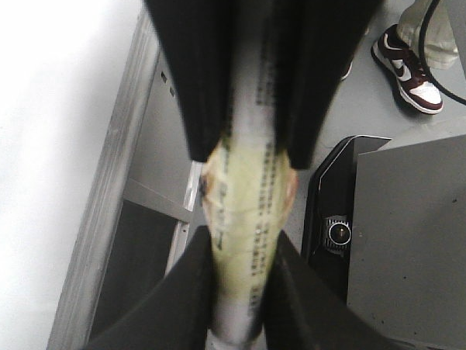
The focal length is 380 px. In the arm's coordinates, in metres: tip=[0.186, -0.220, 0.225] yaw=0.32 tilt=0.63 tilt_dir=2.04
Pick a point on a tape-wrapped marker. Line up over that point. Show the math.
Tape-wrapped marker: at (248, 233)
Going straight down, the gripper lands at: (240, 257)
Gap right in the image ~ 0.003 m
Gap up in the image ~ 0.006 m
Image right, in the arm's axes = (cos(yaw), sin(yaw)) = (cos(0.32), sin(0.32)) = (0.949, 0.315)
Image up, in the arm's axes = (-sin(yaw), cos(yaw)) = (-0.315, 0.949)
Move = gap right * image right + gap up * image up = 0.003 * (0.949, 0.315) + 0.006 * (-0.315, 0.949) = (0.001, 0.007) m
Target = tip + move = (0.186, -0.220) + (0.001, 0.007) = (0.187, -0.213) m
Distance to move = sqrt(0.001**2 + 0.007**2) = 0.007 m
Lined up before moving (within 0.02 m)? 0.007 < 0.02, so yes
